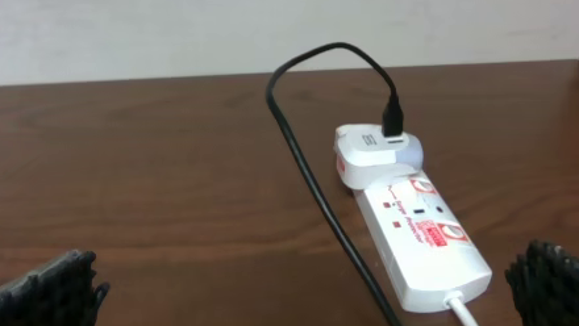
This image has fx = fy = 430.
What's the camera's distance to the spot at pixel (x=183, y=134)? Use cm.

46.8 cm.

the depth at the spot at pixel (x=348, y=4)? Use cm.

57.5 cm.

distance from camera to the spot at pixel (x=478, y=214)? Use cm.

36.0 cm.

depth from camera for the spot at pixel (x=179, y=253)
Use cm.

32.6 cm.

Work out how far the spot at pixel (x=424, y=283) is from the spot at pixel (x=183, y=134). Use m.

0.298 m.

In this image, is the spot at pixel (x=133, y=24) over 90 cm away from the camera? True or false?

False.

